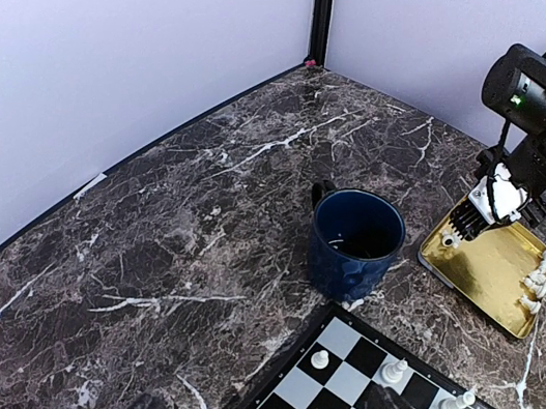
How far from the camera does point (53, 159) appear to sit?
42.2 cm

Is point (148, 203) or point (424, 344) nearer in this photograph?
point (424, 344)

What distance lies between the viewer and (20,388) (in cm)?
26.2

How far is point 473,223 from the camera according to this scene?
0.978 ft

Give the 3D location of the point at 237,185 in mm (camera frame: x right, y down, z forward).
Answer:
(-47, -25, 473)

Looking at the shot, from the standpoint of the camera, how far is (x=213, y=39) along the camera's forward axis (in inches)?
21.75

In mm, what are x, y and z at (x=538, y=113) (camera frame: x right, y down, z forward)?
(238, -84, 252)

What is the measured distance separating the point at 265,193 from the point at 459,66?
0.478 meters

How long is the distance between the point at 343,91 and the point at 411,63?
170 millimetres

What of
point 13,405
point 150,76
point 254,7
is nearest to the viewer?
point 13,405

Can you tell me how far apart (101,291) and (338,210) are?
0.892ft

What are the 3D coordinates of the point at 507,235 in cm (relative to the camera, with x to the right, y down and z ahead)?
(33.4, 4.0, 43.1)

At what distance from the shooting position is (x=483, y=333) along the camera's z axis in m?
0.334

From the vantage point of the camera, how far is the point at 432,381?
0.284 metres

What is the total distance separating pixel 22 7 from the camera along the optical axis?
287 millimetres

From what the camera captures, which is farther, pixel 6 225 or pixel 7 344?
pixel 6 225

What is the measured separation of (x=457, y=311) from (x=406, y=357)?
100 mm

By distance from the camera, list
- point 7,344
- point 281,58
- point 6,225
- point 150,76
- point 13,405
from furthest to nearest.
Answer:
point 281,58 → point 150,76 → point 6,225 → point 7,344 → point 13,405

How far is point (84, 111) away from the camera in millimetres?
429

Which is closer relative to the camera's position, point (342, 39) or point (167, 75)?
point (167, 75)

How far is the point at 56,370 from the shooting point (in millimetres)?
284

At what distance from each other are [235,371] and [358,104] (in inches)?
20.56

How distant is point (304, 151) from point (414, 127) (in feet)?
0.755
